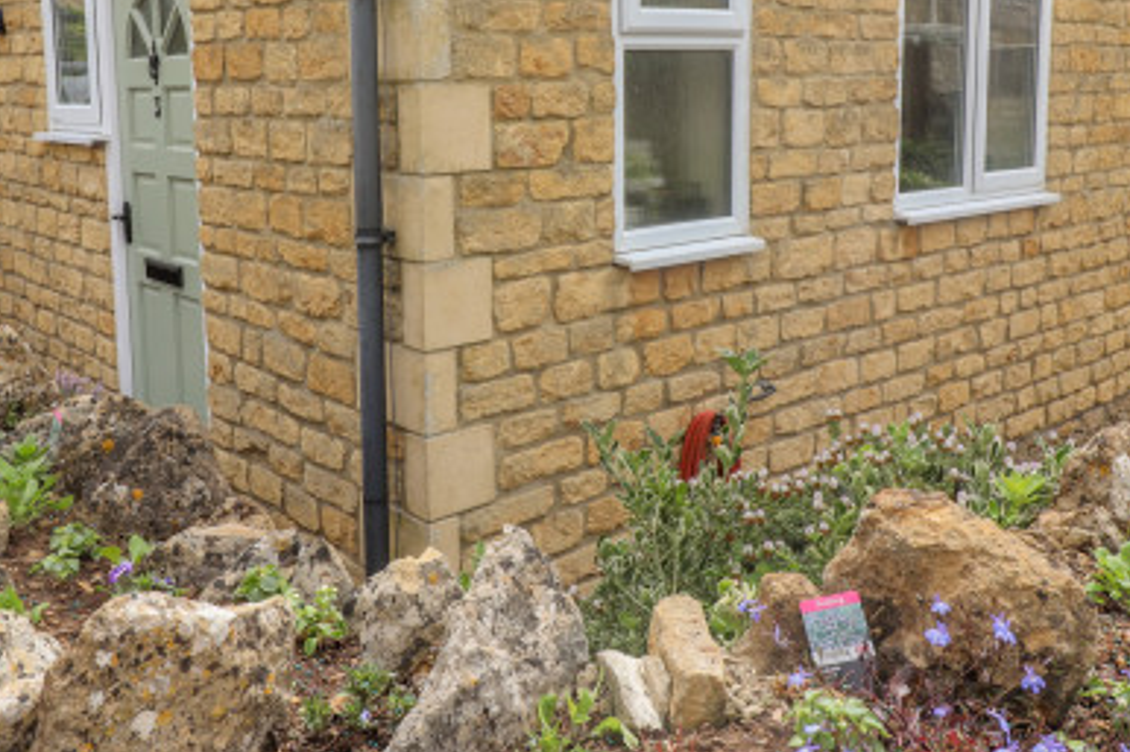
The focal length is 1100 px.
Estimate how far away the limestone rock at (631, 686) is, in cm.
181.1
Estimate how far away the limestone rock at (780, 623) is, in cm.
196.8
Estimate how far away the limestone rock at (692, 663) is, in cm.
179.1
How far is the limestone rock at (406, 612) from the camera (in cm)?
190.1
